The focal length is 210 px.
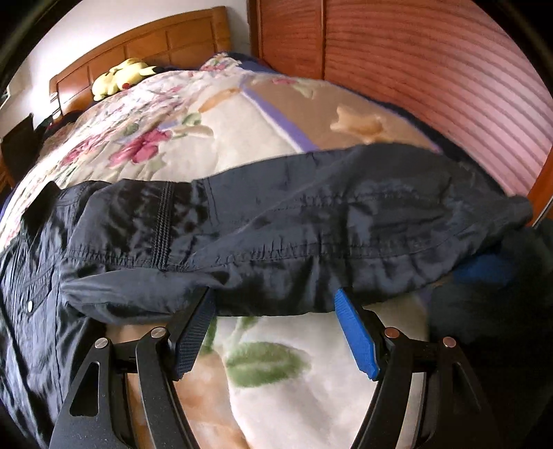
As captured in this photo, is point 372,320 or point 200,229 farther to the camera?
point 200,229

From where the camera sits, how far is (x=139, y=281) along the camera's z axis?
11.1 cm

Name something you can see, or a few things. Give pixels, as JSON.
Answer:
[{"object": "floral blanket", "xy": [242, 131]}]

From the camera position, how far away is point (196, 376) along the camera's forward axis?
4.38 inches

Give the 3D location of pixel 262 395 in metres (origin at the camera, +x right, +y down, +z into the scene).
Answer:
(-0.011, 0.092, 0.100)

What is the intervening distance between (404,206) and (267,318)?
0.379 feet

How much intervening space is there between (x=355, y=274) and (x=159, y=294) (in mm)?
114

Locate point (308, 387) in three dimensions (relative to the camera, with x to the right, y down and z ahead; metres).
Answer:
(0.016, 0.086, 0.102)

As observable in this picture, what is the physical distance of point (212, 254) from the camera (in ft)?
0.413

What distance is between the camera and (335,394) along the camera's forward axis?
0.098m

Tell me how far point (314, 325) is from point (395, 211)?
3.51 inches

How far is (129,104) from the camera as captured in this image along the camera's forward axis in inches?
26.23

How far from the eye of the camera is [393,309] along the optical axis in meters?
0.120

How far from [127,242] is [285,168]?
0.456 feet

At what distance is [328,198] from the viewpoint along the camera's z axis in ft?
0.454

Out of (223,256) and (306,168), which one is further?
(306,168)

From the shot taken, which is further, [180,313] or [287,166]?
[287,166]

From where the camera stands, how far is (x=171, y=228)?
14.9cm
